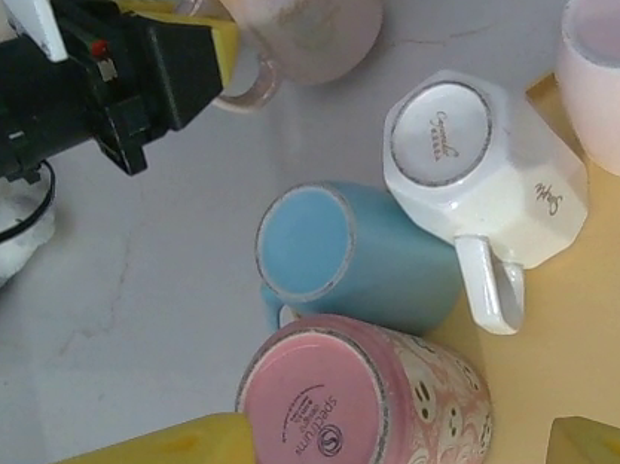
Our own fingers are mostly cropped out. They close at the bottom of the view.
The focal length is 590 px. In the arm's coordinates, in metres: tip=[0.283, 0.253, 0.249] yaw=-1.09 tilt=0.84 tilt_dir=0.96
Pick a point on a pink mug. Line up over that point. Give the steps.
Pink mug: pixel (366, 421)
Going straight down, the gripper lands at: (607, 404)
Error right in the image ≈ -0.073 m
Error up in the image ≈ -0.005 m
Image right, in the arm's axes = (cos(yaw), sin(yaw)) = (cos(-1.09), sin(-1.09)) = (0.462, -0.887)
Image up, in the arm's axes = (-sin(yaw), cos(yaw)) = (0.887, 0.462)
Move = error right × image right + error up × image up = -0.073 × (0.462, -0.887) + (-0.005) × (0.887, 0.462) = (-0.038, 0.062) m
Target = tip + move = (0.283, 0.253) + (-0.038, 0.062) = (0.245, 0.315) m
Distance to move = √((-0.038)² + 0.062²) = 0.073 m
Lined up before the move (within 0.02 m)? 0.073 ≥ 0.02, so no
